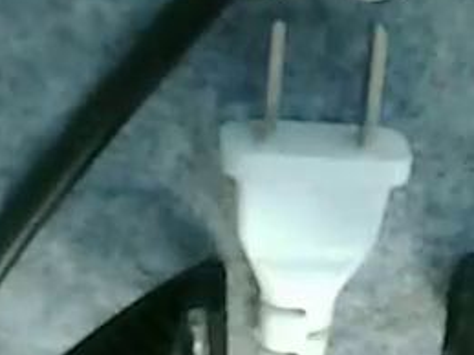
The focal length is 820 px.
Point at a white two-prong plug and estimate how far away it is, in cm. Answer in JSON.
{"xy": [315, 183], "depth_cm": 11.2}
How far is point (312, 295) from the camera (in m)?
0.119
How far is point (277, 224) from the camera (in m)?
0.114
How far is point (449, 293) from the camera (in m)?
0.129
